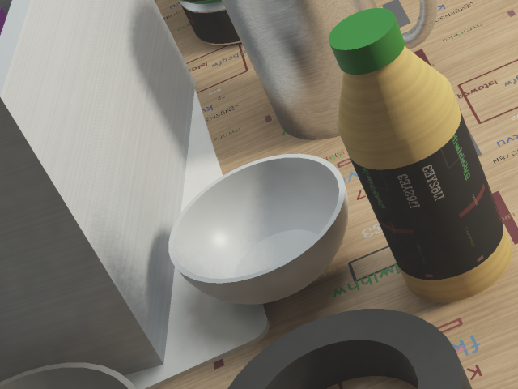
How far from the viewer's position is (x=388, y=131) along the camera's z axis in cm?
58.7

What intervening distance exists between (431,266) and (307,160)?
10.7cm

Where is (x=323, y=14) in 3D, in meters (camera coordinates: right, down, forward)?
(0.035, -0.097, 0.741)

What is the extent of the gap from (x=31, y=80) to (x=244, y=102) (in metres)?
0.244

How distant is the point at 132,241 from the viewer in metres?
0.693

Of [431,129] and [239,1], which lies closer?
[431,129]

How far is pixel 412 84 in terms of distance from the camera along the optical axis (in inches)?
23.06

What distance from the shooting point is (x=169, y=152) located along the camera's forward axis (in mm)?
794

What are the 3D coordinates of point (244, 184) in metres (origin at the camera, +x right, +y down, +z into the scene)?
(-0.008, -0.005, 0.726)

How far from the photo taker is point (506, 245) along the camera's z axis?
0.645 metres

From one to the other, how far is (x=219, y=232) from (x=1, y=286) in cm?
12.5

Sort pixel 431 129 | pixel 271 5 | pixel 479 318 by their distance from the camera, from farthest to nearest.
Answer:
pixel 271 5
pixel 479 318
pixel 431 129

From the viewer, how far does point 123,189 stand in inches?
27.66

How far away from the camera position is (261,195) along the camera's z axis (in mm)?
727

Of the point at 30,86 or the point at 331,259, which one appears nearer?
the point at 30,86

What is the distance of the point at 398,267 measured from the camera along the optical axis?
2.219 ft

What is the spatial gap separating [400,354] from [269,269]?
0.083 meters

